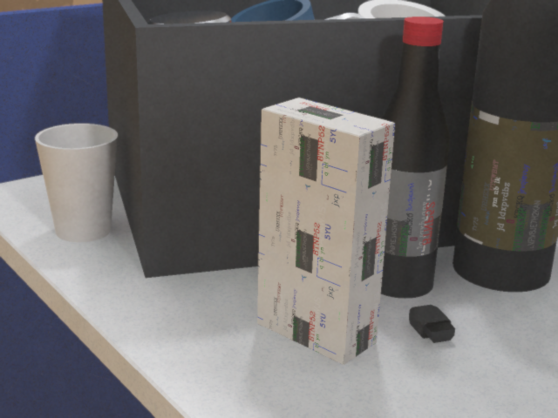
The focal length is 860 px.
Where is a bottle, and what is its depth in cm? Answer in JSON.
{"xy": [416, 165], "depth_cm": 68.9}
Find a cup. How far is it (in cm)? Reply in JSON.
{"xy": [79, 178], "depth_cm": 78.7}
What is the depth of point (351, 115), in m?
0.611
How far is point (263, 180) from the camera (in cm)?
64.0
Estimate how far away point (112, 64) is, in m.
0.897
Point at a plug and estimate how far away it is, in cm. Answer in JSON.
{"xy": [431, 323], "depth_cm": 67.4}
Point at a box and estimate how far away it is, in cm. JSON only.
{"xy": [323, 225], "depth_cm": 61.4}
